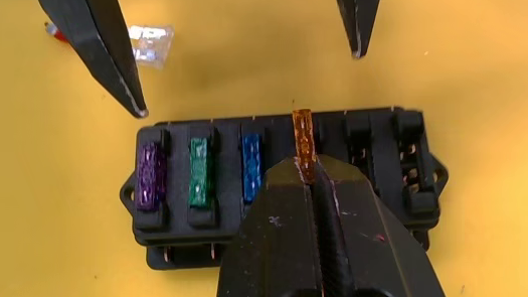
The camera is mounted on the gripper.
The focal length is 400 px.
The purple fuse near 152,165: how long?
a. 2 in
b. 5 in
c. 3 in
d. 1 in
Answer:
d
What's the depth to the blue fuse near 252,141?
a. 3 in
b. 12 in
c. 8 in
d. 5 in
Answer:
d
